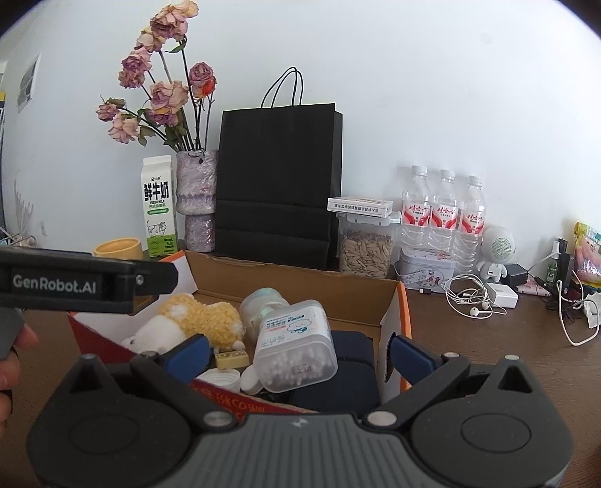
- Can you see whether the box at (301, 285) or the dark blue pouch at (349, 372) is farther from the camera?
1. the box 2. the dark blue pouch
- 1
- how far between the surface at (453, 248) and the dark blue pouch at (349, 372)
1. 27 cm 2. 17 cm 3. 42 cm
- 3
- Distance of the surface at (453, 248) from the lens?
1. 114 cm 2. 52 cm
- 2
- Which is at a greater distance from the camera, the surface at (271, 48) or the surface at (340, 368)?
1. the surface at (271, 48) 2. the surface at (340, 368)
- 1
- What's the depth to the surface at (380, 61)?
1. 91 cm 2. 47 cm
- 2
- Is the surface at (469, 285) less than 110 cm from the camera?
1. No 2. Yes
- 2
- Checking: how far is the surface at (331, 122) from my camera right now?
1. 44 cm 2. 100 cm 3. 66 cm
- 1
